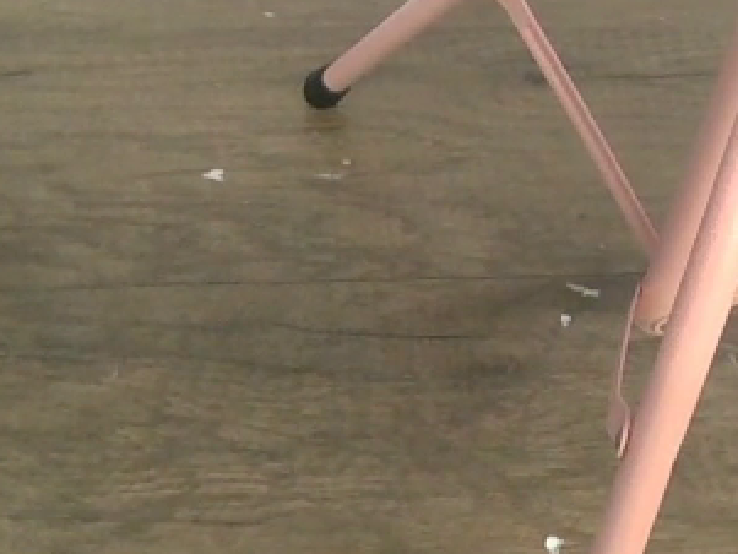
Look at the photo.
(1) Need to know if pixel [690, 207] is further from the camera than pixel [219, 319].
Solution: No
(2) Checking: how far is pixel [663, 243] from my camera right now? Tell me briefly.
Solution: Somewhere near 14 inches.
(3) How far from pixel [729, 263] is pixel [18, 427]? Tell me briefly.
Solution: My estimate is 11 inches.
